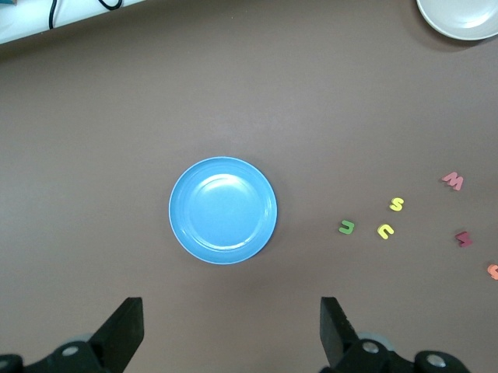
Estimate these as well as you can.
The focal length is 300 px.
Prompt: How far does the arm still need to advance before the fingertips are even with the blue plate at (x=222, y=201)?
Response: 40.5 cm.

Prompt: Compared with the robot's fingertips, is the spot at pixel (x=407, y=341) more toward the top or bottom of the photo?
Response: Bottom.

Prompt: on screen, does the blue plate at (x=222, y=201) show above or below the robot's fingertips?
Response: Above.

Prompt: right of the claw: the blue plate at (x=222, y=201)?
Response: No.

